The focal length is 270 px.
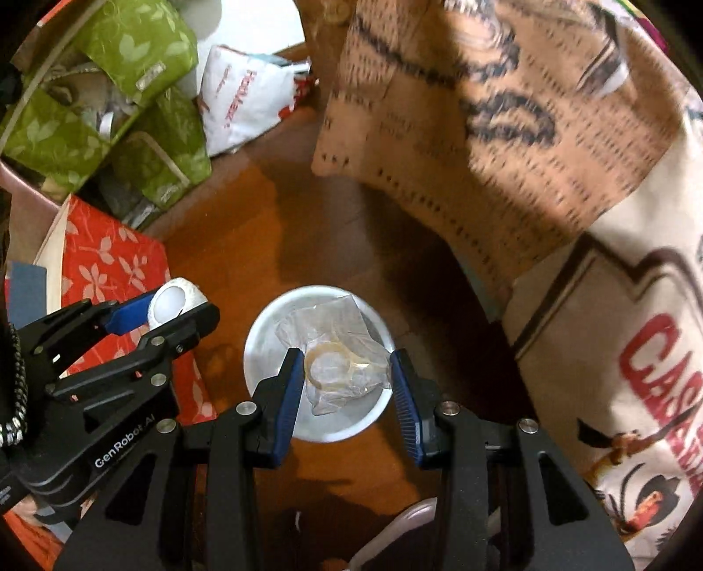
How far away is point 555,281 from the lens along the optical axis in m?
0.10

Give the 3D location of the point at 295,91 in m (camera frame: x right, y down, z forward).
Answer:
(-0.133, -0.550, 0.592)

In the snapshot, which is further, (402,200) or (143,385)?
(402,200)

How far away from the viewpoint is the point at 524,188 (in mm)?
96

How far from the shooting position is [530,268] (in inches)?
4.59

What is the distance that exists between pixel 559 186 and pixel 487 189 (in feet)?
0.12

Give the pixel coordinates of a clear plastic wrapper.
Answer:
(338, 351)

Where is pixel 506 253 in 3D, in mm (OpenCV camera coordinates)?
(87, -20, 126)

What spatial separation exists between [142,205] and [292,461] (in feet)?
2.53

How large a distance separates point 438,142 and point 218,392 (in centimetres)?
57.3

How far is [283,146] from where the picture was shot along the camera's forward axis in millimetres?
616

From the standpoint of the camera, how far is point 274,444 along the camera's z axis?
0.07m

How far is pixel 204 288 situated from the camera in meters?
0.56

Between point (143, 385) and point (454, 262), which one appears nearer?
point (143, 385)

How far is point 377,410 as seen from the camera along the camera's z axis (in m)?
0.28

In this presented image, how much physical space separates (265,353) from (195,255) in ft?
1.31

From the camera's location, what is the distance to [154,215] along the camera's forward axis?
0.65 m
